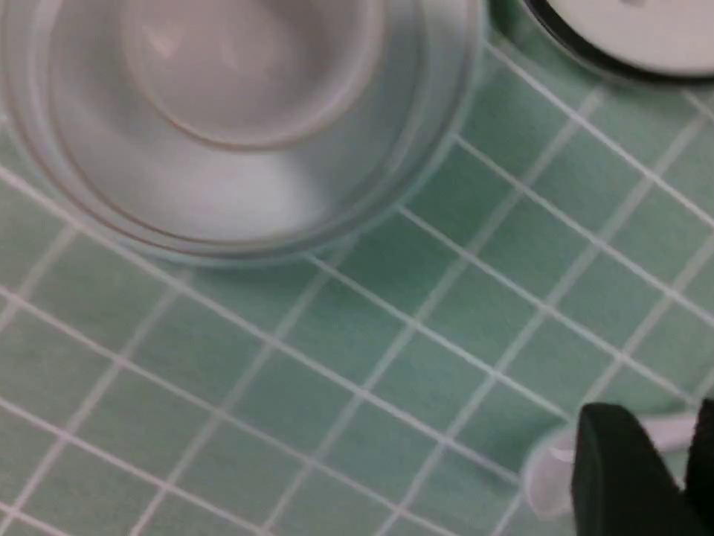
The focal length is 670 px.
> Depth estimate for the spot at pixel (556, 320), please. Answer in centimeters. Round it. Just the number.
31
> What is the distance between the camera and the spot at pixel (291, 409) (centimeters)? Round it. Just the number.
30
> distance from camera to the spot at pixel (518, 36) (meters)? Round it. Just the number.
0.29
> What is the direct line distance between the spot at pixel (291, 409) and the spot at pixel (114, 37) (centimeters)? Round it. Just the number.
17
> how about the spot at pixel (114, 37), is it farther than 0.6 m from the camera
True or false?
False.
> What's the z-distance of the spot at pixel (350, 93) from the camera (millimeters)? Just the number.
279
